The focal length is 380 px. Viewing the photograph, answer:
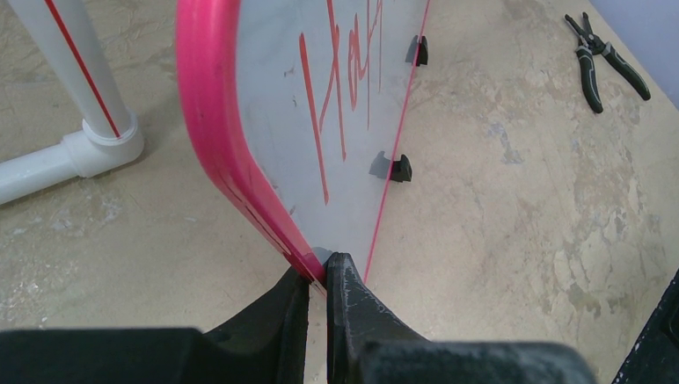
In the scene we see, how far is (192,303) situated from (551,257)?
0.367m

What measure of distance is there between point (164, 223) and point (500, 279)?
1.043 ft

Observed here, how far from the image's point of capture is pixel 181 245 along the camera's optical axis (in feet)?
0.970

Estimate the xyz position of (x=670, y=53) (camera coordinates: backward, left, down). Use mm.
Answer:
(-577, -516, -216)

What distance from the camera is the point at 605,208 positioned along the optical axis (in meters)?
0.459

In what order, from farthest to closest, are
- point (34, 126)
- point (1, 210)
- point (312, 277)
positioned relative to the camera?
point (34, 126) → point (1, 210) → point (312, 277)

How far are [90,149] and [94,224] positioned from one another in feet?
0.185

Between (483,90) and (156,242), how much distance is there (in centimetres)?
39.0

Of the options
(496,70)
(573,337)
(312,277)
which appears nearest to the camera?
(312,277)

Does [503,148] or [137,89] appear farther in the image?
[503,148]

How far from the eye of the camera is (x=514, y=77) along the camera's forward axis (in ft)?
1.576

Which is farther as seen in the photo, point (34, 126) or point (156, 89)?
point (156, 89)

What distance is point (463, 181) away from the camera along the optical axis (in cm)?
40.3

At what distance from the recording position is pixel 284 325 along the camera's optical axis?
0.078 m

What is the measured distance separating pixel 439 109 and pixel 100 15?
34.0 cm

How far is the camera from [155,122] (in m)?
0.319

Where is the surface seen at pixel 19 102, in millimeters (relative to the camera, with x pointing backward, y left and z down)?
(-292, 246, -69)

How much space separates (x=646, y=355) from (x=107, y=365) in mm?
541

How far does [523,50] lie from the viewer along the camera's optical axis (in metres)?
0.503

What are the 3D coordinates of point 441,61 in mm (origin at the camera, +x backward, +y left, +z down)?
(-448, -121, -154)

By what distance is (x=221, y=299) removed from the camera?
29.2 cm

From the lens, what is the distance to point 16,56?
0.993 ft
